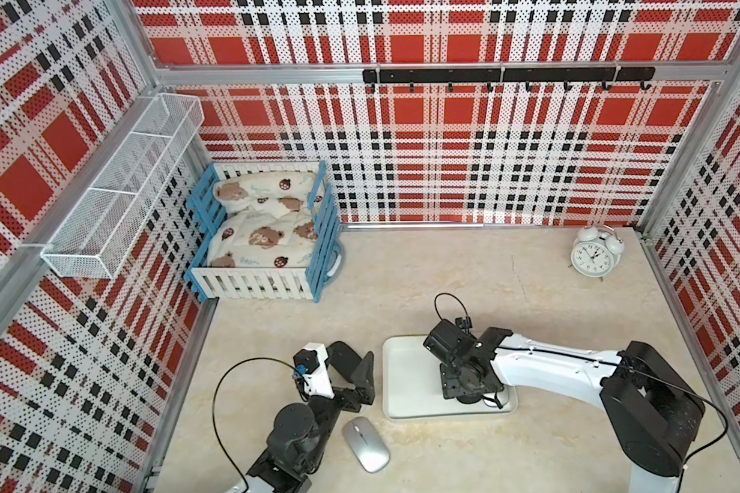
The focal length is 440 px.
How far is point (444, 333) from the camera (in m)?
0.73
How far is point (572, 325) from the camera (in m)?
1.04
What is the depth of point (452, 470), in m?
0.83
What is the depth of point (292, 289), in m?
1.05
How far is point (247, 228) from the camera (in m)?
1.12
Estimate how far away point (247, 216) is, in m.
1.15
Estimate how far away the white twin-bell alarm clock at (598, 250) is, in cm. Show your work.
Opposite edges: (588, 275), (607, 226)
Physical size: about 13.3 cm
Apparent size = sqrt((607 - 588)^2 + (275 - 226)^2) = 53 px
Depth = focal length * physical size / apparent size = 440 * 13.3 / 53 = 110.4 cm
